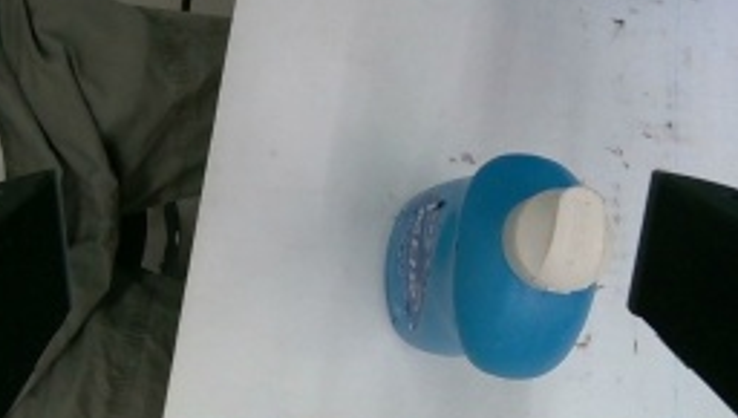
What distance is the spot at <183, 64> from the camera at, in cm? 48.6 cm
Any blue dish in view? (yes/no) no
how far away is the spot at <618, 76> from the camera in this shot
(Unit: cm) 43.4 cm
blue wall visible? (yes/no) no
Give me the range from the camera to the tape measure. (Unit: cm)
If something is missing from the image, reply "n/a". n/a
